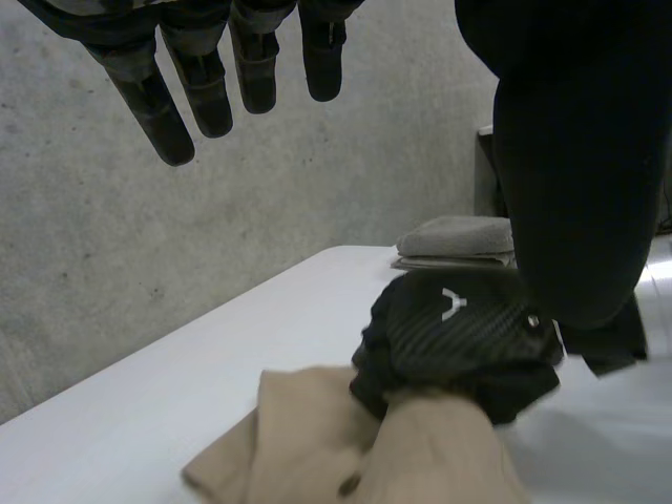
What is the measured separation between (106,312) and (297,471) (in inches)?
17.47

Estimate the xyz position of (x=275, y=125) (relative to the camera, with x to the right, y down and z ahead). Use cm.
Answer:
(-12.8, -27.1, 85.6)

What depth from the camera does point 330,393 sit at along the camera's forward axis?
1.338 ft

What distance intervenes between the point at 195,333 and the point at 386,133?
0.78 m

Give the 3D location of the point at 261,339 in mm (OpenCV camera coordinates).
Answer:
(-108, 121, 591)

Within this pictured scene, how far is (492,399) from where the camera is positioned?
0.25 m

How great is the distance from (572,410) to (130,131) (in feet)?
2.21

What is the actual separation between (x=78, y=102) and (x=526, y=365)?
0.65 meters

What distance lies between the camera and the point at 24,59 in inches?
20.84

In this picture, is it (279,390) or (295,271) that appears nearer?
(279,390)

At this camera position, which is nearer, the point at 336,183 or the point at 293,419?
the point at 293,419

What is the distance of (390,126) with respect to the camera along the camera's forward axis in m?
1.18

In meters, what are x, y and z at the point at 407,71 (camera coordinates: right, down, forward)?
(0.215, -0.558, 1.245)

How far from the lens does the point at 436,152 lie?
1.40 metres

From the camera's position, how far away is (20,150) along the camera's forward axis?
52.9 cm

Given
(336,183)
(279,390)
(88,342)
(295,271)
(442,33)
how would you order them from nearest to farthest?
(279,390) < (88,342) < (295,271) < (336,183) < (442,33)

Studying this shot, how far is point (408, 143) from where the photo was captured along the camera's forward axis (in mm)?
1264

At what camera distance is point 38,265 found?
0.55 metres

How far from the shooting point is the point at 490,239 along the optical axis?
2.040 feet

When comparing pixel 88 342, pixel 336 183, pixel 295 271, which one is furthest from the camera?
pixel 336 183

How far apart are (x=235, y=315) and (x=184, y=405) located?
0.798 feet

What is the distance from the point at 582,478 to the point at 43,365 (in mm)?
635

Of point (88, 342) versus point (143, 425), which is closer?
point (143, 425)
